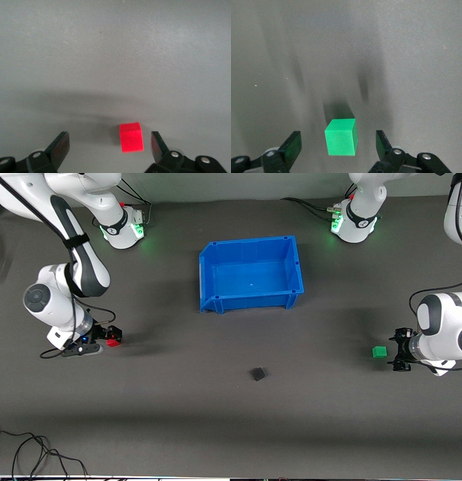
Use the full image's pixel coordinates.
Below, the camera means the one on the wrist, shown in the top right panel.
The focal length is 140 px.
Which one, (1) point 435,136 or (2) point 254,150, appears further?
(2) point 254,150

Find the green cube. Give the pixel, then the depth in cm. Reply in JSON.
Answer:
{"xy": [341, 137], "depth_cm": 17.2}

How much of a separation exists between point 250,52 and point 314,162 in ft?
0.66

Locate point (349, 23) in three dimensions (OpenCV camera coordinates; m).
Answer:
(0.002, -0.080, 0.174)

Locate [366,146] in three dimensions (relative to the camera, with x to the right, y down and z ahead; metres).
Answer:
(0.028, 0.087, 0.206)

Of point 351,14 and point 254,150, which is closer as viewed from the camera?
point 351,14

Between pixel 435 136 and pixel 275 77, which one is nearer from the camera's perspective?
pixel 435 136

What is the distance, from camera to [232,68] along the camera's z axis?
21.9 centimetres

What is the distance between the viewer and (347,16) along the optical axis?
0.565 ft

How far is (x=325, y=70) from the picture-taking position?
19.2 centimetres

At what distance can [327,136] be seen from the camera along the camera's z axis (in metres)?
0.17

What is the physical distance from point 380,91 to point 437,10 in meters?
0.11

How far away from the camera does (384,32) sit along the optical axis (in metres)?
0.17

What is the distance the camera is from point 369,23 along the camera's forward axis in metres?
0.17

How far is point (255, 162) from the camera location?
0.344 feet

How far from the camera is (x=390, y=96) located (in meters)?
0.18

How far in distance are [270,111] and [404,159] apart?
0.676 ft

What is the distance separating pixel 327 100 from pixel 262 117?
120 millimetres
